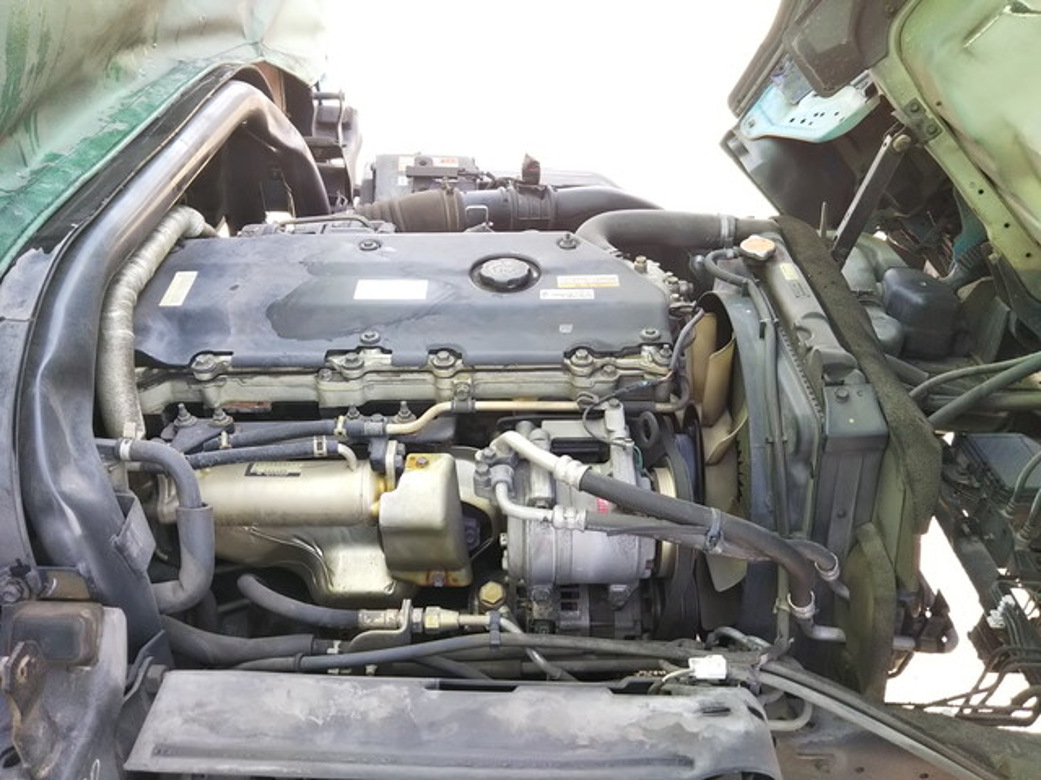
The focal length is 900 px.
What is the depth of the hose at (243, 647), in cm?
105.0
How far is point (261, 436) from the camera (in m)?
1.040
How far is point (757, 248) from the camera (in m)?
1.309
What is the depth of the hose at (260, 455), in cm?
103.0
